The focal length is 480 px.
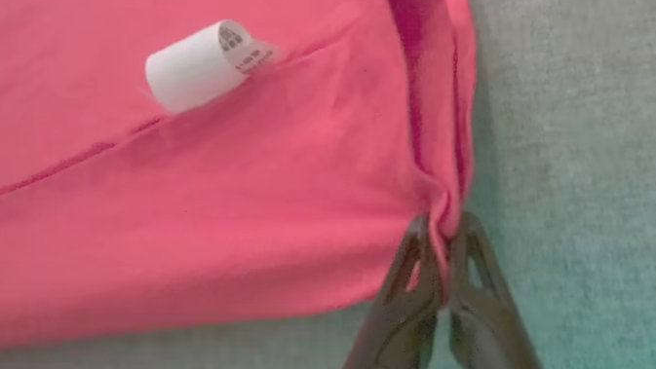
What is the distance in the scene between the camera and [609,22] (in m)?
0.132

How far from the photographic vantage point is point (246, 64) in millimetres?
164

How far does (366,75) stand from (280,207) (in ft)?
0.153

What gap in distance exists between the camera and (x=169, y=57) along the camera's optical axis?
160 millimetres

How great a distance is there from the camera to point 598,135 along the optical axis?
12.0 centimetres

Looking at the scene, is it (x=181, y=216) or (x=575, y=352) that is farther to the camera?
(x=181, y=216)

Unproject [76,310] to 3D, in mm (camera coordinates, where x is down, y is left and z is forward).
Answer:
(37, 72, 158)

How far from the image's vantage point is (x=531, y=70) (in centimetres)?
13.6

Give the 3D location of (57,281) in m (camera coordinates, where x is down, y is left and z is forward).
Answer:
(0.030, 0.081, 0.165)

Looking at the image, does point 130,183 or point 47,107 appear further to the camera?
point 47,107

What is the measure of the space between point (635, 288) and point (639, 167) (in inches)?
1.27

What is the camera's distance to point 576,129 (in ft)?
0.403

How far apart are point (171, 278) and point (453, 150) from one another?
0.085 m

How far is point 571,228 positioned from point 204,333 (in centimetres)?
10.7

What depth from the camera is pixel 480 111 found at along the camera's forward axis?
13.7cm

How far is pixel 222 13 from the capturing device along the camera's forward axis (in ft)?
0.649

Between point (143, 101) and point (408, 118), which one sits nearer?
point (408, 118)

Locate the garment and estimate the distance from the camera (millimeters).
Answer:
(106, 170), 183 millimeters
